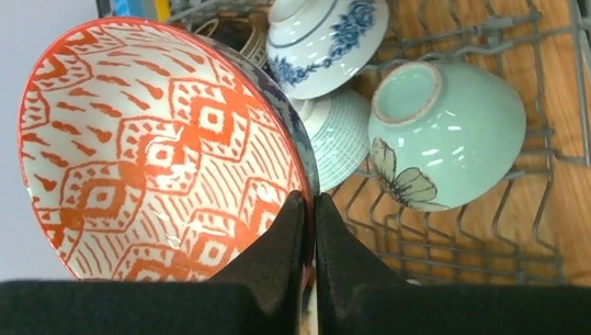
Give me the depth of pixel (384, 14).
0.378 m

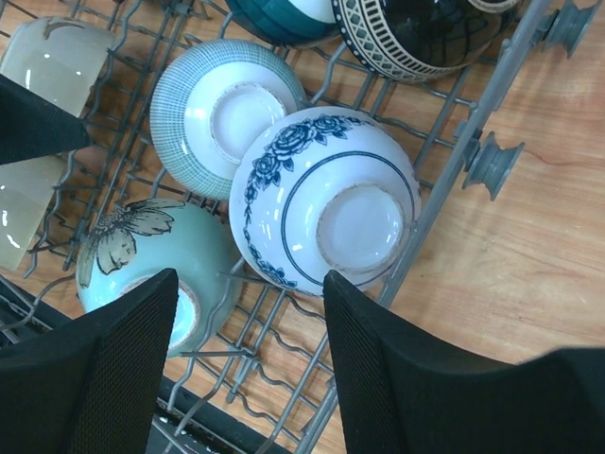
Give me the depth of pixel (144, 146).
0.364 m

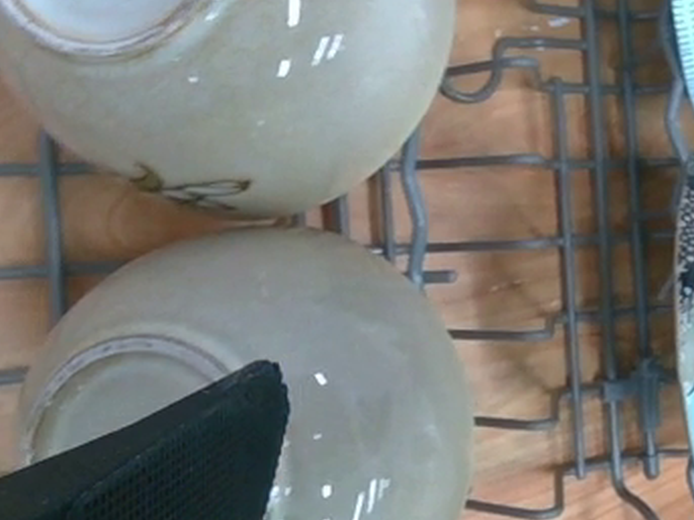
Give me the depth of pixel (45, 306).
0.275 m

